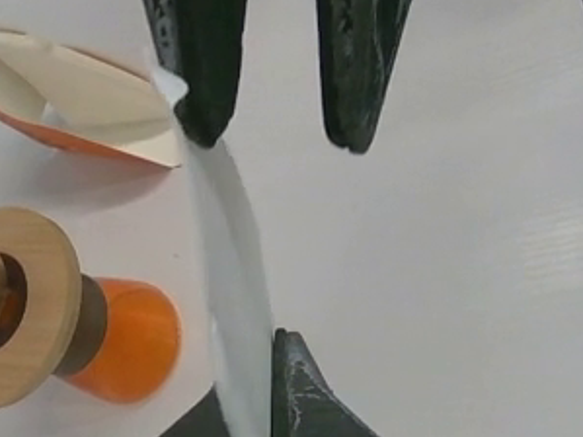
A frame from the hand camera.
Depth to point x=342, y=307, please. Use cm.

~49.8 centimetres

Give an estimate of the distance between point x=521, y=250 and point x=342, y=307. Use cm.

~11.9 centimetres

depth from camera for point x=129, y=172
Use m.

~0.614 metres

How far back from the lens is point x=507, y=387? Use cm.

~43.8 centimetres

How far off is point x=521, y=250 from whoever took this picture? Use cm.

~46.1 centimetres

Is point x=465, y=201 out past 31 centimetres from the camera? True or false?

true

